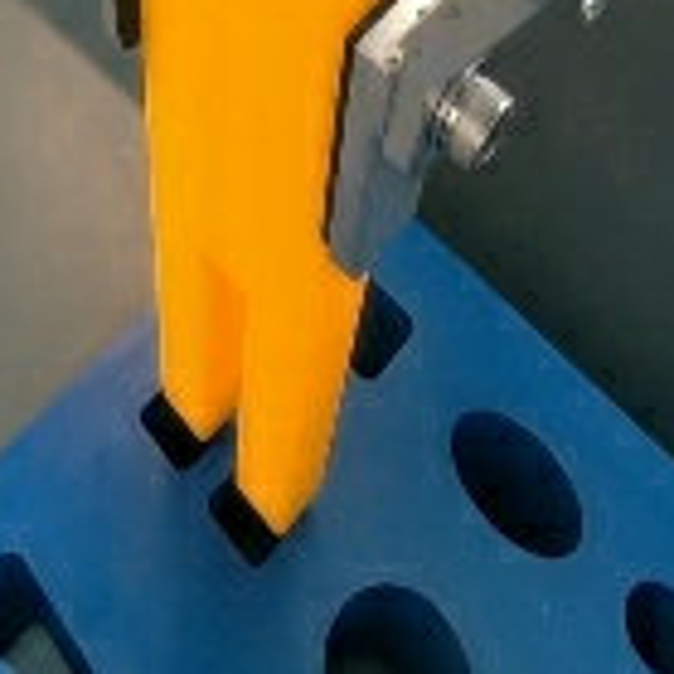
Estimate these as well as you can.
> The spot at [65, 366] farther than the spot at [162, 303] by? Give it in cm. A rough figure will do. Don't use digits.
Ten centimetres.
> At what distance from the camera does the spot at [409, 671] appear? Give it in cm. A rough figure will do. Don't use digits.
Twenty-seven centimetres.
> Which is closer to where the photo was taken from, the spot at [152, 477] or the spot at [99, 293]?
The spot at [152, 477].
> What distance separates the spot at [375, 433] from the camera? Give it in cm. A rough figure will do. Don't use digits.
Twenty-six centimetres.
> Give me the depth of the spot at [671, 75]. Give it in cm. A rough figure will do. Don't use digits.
Twenty-seven centimetres.
